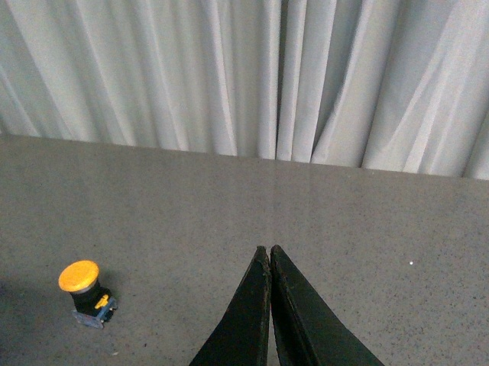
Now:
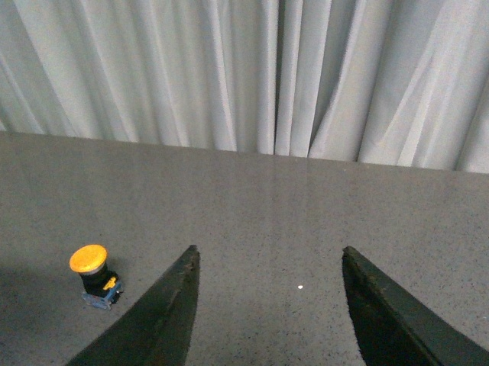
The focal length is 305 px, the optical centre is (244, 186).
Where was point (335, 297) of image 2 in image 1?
[341, 316]
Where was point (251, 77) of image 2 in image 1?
[252, 79]
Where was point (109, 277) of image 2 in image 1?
[101, 294]
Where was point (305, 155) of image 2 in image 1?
[307, 161]
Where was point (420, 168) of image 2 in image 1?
[427, 174]
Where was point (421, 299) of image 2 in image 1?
[432, 319]
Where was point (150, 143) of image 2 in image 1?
[148, 147]
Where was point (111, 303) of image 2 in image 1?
[104, 321]
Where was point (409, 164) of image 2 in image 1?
[416, 170]
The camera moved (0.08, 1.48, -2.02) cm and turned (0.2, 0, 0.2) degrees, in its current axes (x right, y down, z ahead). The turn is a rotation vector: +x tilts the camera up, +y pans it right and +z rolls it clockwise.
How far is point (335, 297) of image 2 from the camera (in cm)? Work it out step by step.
Same point in image 1: (341, 316)
Lens distortion: small
With the camera's turn undone = (341, 316) rotated by (-0.2, 0, -0.2) degrees = (342, 317)
Shift in y = 317 − 297 = 20 px
Pixels from centre = 317 − 186 = 131 px
Depth = (focal length × move down − pixels from centre × move ahead) / shift = (305 × 1.48 − 131 × (-2.02)) / 20 = (451.4 − (-264.62)) / 20 = 716.02 / 20 = 35.8 cm
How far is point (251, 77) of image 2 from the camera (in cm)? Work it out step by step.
Same point in image 1: (252, 79)
Lens distortion: small
With the camera's turn undone = (252, 79) rotated by (-0.2, 0, -0.2) degrees = (252, 80)
Shift in y = 80 − 77 = 3 px, too small to triangulate
Depth by eye ≈ 61.4 cm
